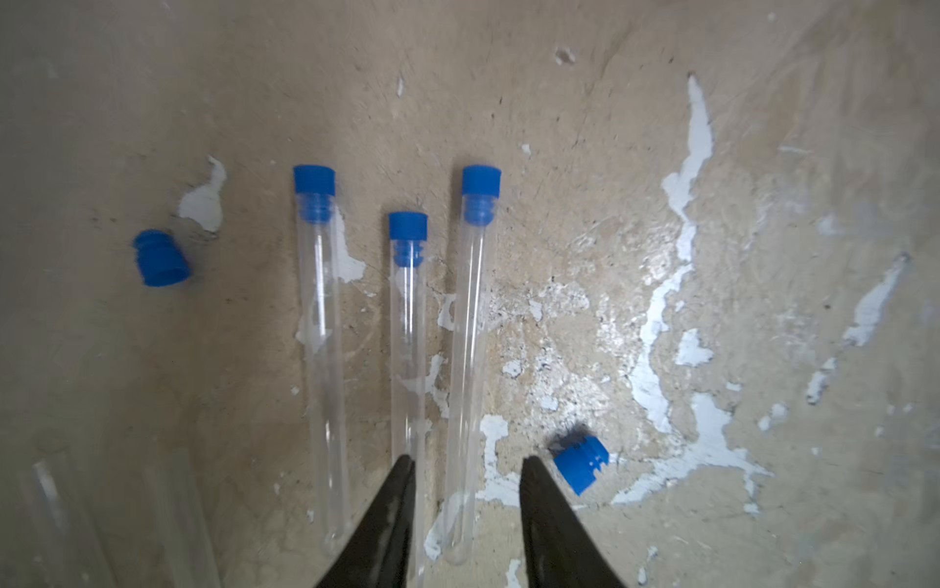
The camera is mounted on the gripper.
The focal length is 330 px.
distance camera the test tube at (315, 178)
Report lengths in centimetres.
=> 13.3cm
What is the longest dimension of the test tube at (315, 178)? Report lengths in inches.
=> 6.6in
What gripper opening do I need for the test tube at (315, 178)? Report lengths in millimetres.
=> 18mm
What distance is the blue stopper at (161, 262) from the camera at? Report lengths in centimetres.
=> 14.0cm
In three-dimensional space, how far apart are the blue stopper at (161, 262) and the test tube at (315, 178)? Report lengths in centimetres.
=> 7.6cm
